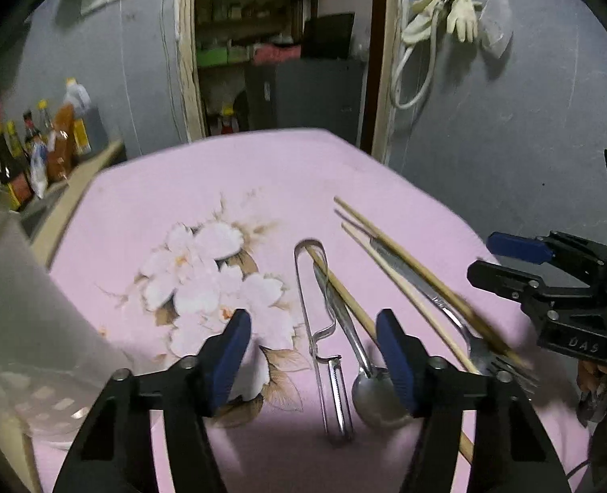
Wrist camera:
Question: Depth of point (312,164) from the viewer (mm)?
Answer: 315

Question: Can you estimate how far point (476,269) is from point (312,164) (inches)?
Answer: 9.6

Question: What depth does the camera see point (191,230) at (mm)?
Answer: 216

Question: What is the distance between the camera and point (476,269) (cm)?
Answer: 12.9

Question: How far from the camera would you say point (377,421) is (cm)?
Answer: 10.5

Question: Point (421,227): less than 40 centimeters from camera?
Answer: Yes

